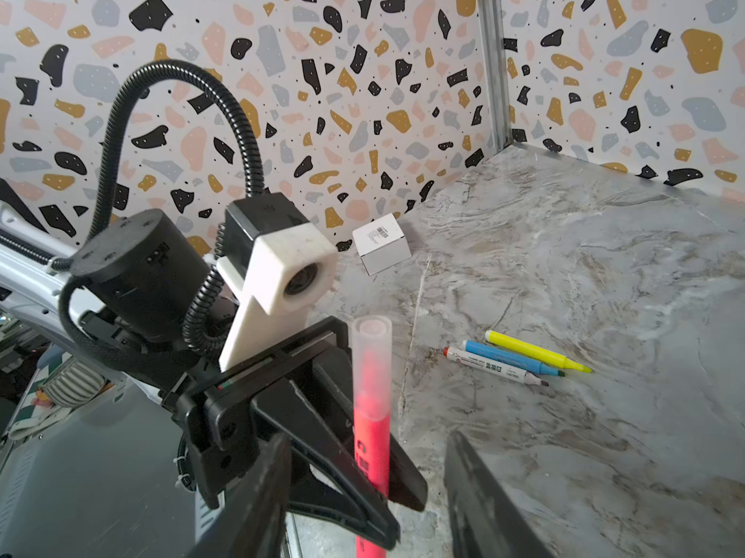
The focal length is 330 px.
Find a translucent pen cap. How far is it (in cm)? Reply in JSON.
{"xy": [370, 328], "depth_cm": 12.0}
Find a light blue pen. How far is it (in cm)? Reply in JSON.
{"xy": [477, 348], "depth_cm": 44.3}
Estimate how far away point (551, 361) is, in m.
0.402
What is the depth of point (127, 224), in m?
0.207
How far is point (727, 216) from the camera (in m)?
0.463
